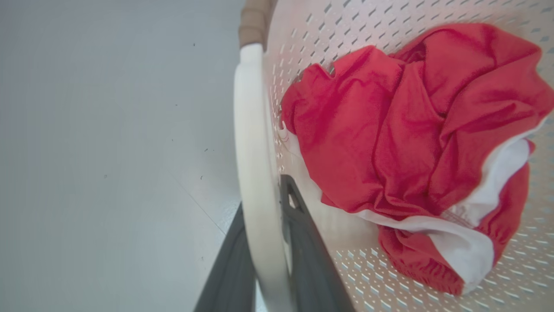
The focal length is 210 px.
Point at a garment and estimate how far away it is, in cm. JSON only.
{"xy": [410, 125], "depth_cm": 17.1}
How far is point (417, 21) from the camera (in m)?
0.161
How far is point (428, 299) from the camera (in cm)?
14.9
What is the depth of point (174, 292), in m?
0.238
